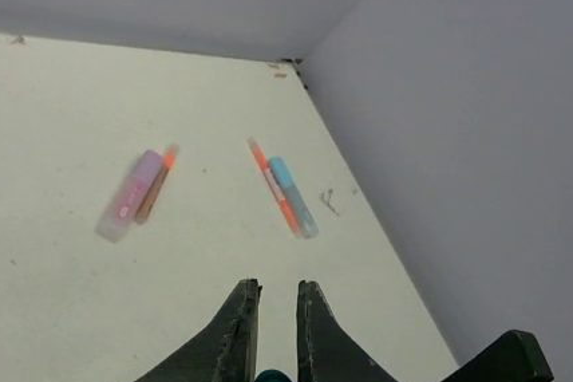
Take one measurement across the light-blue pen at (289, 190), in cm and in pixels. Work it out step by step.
True size ≈ 11.8 cm
Opposite edges: (273, 158), (312, 236)
Size in pixels = √((312 - 273)² + (236 - 158)²) = 87 px
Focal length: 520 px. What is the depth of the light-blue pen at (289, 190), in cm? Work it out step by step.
Distance = focal length · true size / size in pixels = 520 · 11.8 / 87 = 70.5 cm
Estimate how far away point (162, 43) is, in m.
0.704
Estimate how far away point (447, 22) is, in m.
0.768
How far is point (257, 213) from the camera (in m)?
0.652
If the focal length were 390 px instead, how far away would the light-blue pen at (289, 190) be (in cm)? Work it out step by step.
Distance = focal length · true size / size in pixels = 390 · 11.8 / 87 = 52.9 cm
